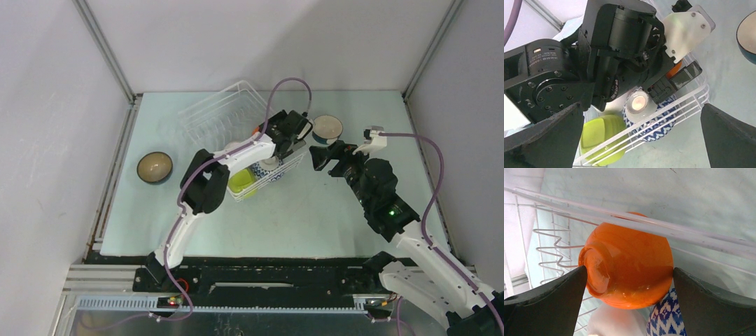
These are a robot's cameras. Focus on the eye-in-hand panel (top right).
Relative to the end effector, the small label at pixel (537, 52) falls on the left.
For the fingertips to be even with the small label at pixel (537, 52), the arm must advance 8.3 cm.
